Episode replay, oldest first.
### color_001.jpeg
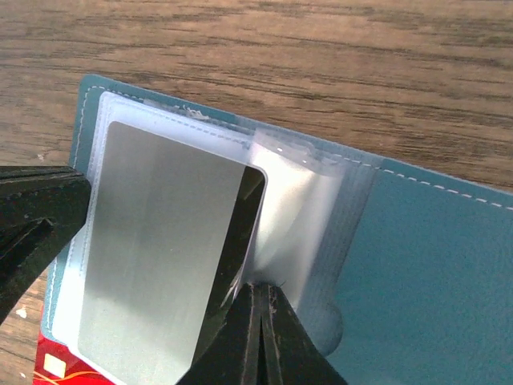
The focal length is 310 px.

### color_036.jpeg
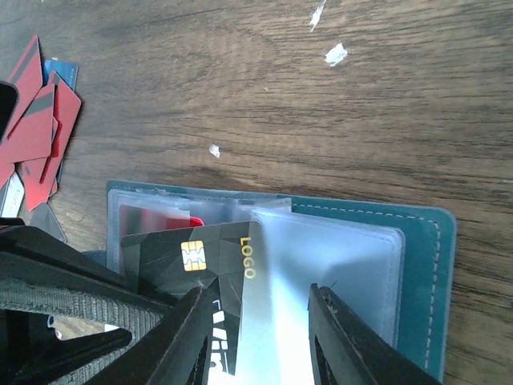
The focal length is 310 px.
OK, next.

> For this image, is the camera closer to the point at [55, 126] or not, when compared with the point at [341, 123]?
Nope.
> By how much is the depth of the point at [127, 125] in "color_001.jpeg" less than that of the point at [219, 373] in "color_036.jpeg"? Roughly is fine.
2 cm.
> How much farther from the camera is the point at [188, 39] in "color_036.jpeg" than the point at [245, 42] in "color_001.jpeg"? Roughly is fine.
6 cm.
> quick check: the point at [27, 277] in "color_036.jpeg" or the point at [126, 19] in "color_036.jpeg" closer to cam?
The point at [27, 277] in "color_036.jpeg".
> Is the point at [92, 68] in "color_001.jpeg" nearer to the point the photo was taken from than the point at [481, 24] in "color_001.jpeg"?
Nope.
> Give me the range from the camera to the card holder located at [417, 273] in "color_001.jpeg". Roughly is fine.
~8 cm.
